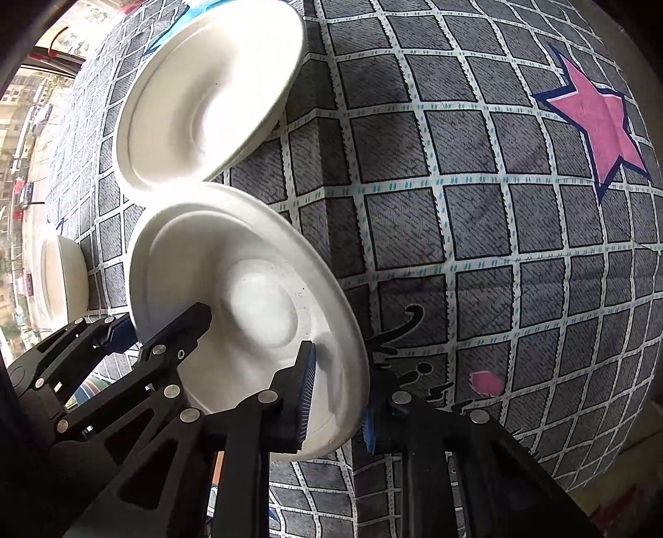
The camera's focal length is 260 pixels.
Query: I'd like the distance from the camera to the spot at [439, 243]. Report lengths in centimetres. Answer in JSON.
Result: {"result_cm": 14.0}
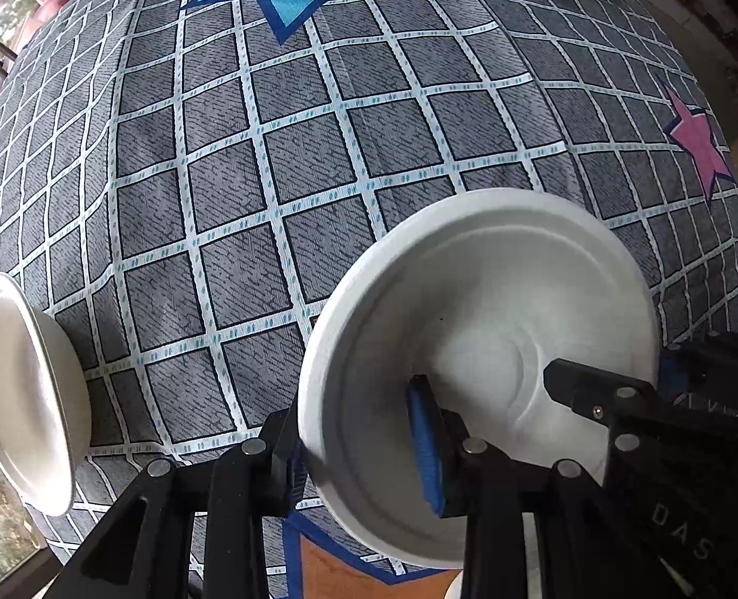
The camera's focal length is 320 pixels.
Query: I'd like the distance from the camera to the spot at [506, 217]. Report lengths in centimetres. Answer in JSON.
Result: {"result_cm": 8.3}
